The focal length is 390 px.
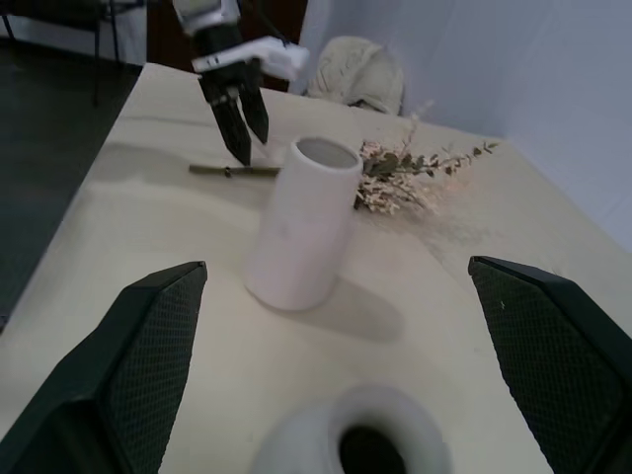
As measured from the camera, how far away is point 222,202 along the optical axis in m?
0.432

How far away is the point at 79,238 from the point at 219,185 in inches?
6.36

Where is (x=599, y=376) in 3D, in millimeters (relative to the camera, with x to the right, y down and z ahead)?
(46, 22, 61)

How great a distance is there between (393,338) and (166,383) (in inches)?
11.79

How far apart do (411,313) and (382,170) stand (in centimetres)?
16.9

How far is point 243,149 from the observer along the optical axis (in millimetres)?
431

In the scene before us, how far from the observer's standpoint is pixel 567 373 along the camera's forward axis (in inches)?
2.66

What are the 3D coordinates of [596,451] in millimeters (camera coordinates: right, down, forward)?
(46, 35, 62)

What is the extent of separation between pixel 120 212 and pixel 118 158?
3.95 inches

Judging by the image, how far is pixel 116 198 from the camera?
0.397 meters

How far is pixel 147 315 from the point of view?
6.9 cm

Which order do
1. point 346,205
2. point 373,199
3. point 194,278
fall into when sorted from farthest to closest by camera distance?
point 373,199 → point 346,205 → point 194,278

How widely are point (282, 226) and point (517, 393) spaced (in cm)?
23.0

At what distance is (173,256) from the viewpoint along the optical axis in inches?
13.90

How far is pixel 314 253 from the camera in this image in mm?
301

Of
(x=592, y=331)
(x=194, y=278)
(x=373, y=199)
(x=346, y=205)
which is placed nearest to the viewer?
(x=592, y=331)

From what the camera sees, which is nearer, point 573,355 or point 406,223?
point 573,355

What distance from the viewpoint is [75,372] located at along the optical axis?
0.058 metres

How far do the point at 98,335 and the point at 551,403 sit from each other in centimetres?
8.2

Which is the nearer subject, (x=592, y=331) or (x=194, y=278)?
(x=592, y=331)

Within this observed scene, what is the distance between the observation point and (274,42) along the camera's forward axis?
36.9 cm

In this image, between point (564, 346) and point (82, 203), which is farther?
point (82, 203)

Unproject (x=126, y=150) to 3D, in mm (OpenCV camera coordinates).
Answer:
(-221, -102, 466)
